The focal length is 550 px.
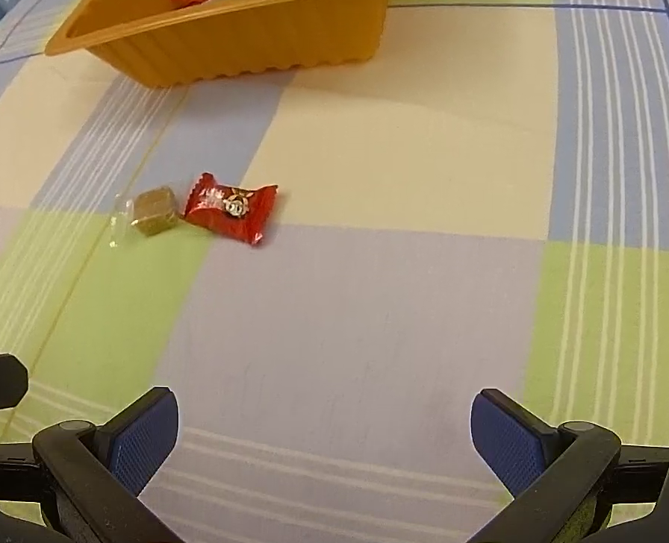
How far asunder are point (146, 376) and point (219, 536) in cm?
7.7

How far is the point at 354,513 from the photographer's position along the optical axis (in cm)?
17.5

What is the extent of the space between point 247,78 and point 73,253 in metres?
0.143

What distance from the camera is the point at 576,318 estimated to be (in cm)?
19.1

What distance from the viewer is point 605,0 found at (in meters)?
0.282

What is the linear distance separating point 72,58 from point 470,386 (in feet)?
1.337

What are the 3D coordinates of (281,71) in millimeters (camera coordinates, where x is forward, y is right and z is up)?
(311, -30, 117)

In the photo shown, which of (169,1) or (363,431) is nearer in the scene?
(363,431)

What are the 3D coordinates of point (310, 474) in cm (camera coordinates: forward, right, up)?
(18.7, -0.8, -7.1)

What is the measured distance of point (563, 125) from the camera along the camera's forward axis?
24.1 cm

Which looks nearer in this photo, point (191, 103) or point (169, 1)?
point (191, 103)

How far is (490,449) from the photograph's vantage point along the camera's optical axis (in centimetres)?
11.9

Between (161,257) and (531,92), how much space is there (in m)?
0.199

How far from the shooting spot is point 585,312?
0.192m

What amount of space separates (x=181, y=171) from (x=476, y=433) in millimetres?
220

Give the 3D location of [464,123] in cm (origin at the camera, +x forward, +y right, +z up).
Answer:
(25.6, 6.2, 7.1)

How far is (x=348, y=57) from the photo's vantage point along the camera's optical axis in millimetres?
291

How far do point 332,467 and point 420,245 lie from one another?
0.095 metres

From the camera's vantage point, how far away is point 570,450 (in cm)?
8.4

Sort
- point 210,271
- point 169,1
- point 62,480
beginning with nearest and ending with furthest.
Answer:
1. point 62,480
2. point 210,271
3. point 169,1

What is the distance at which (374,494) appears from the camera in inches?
6.99

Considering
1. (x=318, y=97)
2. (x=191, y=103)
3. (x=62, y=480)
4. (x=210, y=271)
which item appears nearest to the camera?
(x=62, y=480)

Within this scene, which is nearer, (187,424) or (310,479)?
(310,479)
